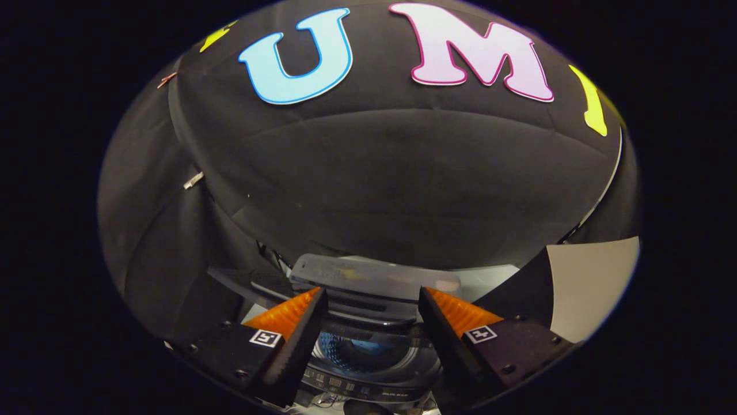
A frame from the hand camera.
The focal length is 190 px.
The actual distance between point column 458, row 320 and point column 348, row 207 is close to 22.3in.
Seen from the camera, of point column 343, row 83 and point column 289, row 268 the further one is point column 289, row 268.
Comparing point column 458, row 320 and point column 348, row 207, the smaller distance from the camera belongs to point column 458, row 320.
